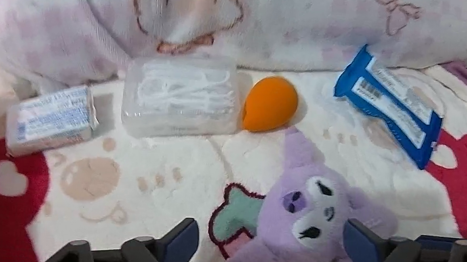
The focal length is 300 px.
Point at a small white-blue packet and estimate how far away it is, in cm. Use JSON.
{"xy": [51, 120], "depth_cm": 18.8}
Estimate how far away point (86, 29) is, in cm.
18.9
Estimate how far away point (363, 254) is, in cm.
11.9
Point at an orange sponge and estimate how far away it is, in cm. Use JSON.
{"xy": [269, 104], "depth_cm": 23.3}
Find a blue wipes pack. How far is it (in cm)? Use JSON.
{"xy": [390, 102], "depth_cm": 27.8}
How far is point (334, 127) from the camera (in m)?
0.270
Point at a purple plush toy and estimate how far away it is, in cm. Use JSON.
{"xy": [306, 223], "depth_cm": 18.2}
